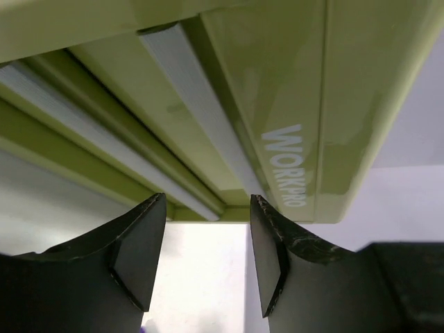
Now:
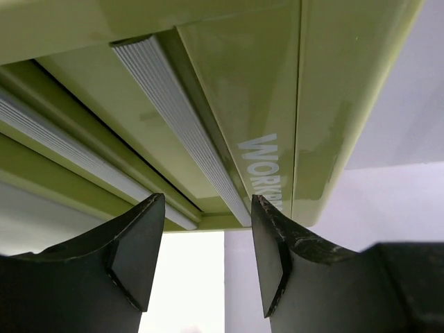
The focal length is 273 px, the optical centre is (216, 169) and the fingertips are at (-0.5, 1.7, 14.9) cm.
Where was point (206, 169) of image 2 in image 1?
[229, 160]
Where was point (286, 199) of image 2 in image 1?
[310, 193]
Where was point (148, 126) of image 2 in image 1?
[174, 118]
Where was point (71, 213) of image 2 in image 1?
[99, 199]
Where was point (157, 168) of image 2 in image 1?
[182, 158]
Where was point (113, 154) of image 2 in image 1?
[140, 143]
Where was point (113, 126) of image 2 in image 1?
[138, 115]
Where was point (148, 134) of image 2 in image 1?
[175, 125]
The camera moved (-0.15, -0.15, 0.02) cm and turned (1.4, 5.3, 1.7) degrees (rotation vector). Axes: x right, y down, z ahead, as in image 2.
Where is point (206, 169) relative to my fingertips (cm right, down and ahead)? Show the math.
Same point in image 1: (229, 160)
Lens distortion: small
Without the rotation = (229, 160) rotated by (-1.4, -5.3, -1.7) degrees = (204, 167)
Disparity in x = 204 - 206 = -2 px, too small to triangulate
Estimated depth ≈ 14.6 cm
Right of the camera = (x - centre x) × depth / focal length = (206 - 216) × 14.6 / 273 = -0.5 cm
Down from the camera = (y - centre y) × depth / focal length = (169 - 169) × 14.6 / 273 = 0.0 cm
Offset = (right, down, depth) - fingertips = (-0.5, 0.0, 14.6) - (-0.5, 1.7, 14.9) = (0.0, -1.7, -0.3) cm
Would the fingertips close on that exact spot? maybe
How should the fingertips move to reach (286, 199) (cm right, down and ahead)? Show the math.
Same point in image 1: (310, 193)
Lens distortion: small
Without the rotation = (310, 193) rotated by (-1.4, -5.3, -1.7) degrees = (283, 197)
Disparity in x = 283 - 286 = -3 px, too small to triangulate
Estimated depth ≈ 19.4 cm
Right of the camera = (x - centre x) × depth / focal length = (286 - 216) × 19.4 / 273 = 5.0 cm
Down from the camera = (y - centre y) × depth / focal length = (199 - 169) × 19.4 / 273 = 2.1 cm
Offset = (right, down, depth) - fingertips = (5.0, 2.1, 19.4) - (-0.5, 1.7, 14.9) = (5.5, 0.4, 4.5) cm
Would the fingertips close on that exact spot? no
